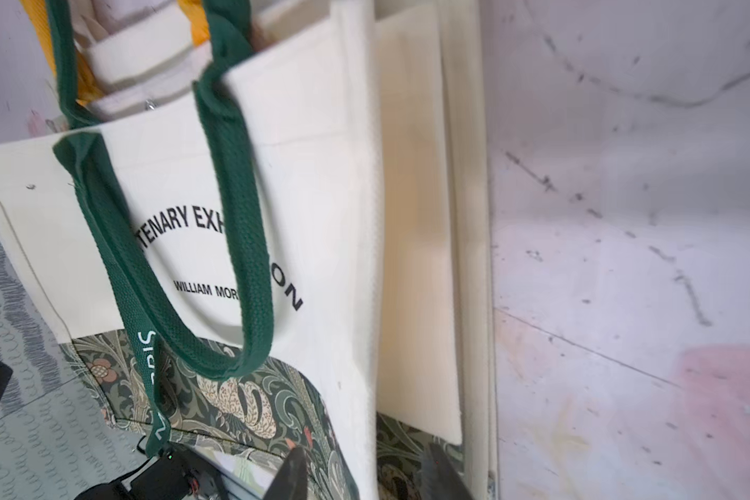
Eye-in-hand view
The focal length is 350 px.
What horizontal-and-vertical displacement aligns the gripper with the canvas bag at [303, 90]? Answer: 18 mm left and 84 mm up.
how far in front of the tool tip is the canvas bag at [303, 90], along the approach Answer: 54 mm or so.
